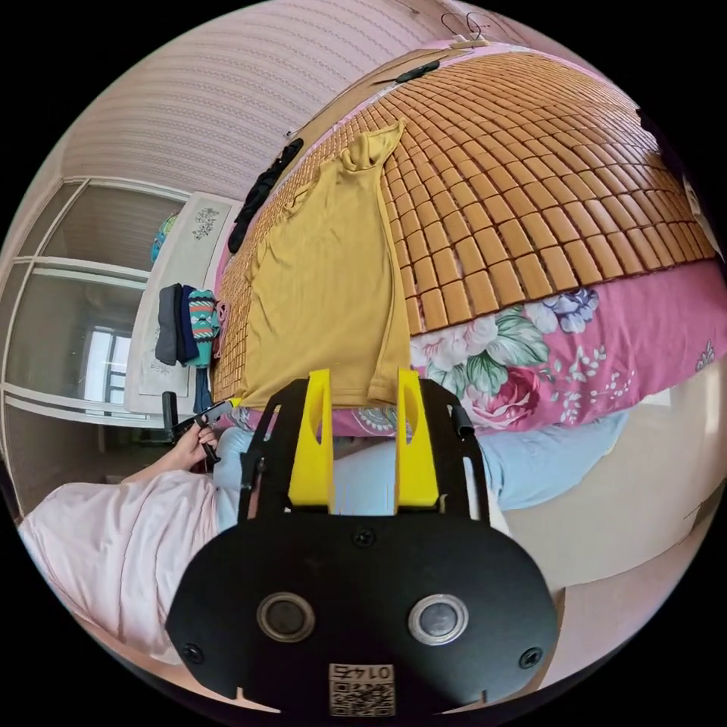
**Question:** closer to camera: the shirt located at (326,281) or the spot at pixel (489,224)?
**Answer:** Closer: the spot at pixel (489,224)

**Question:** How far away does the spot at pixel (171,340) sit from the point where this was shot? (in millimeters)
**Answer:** It's about 631 millimeters away.

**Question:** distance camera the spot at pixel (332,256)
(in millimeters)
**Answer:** Approximately 297 millimeters.

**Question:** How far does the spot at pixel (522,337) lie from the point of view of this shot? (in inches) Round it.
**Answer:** Close to 5 inches.

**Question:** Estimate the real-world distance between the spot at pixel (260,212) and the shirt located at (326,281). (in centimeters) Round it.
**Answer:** 88 centimeters

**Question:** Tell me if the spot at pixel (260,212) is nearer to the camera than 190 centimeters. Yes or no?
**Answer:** Yes

